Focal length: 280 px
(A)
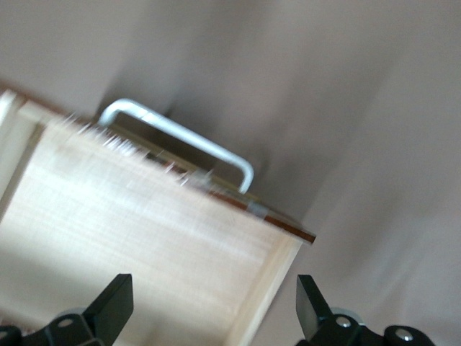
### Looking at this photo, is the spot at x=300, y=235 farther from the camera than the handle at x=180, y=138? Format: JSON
{"result": false}

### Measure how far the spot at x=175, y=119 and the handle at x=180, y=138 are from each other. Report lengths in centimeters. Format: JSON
{"result_cm": 2.8}

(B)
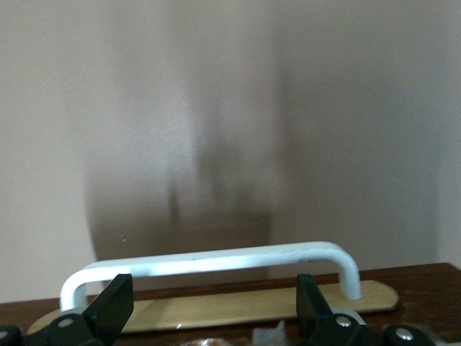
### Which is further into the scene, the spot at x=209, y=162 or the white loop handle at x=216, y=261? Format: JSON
{"result": "spot at x=209, y=162"}

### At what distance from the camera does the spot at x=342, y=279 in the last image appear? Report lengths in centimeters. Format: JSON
{"result_cm": 16.7}

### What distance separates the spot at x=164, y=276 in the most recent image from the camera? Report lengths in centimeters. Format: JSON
{"result_cm": 29.5}

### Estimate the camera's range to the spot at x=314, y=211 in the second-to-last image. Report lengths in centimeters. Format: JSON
{"result_cm": 45.6}

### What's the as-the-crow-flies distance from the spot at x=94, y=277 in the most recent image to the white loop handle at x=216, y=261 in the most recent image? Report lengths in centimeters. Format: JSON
{"result_cm": 7.2}

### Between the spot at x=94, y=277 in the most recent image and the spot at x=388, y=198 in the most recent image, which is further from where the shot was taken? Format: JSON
{"result": "spot at x=388, y=198 in the most recent image"}

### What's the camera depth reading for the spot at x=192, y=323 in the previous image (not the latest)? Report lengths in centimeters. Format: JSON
{"result_cm": 44.2}

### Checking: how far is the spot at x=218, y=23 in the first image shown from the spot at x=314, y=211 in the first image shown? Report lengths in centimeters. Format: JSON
{"result_cm": 32.2}

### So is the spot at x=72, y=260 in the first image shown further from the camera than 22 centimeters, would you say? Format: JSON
{"result": true}

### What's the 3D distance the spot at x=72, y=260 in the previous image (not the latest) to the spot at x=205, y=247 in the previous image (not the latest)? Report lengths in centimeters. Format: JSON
{"result_cm": 19.4}

